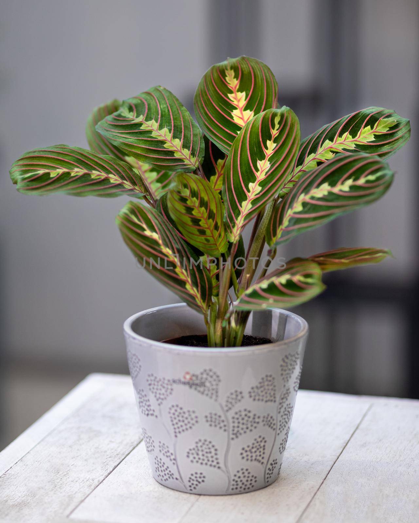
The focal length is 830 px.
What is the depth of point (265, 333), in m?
0.708
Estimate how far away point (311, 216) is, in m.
0.577
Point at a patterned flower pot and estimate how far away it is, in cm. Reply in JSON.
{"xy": [215, 399], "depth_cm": 60.9}
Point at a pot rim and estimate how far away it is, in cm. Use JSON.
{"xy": [210, 349], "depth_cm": 60.5}
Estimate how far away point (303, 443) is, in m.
0.746
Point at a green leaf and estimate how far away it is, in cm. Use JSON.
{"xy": [258, 165], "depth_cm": 61.9}
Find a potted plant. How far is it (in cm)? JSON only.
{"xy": [208, 263], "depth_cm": 66.3}
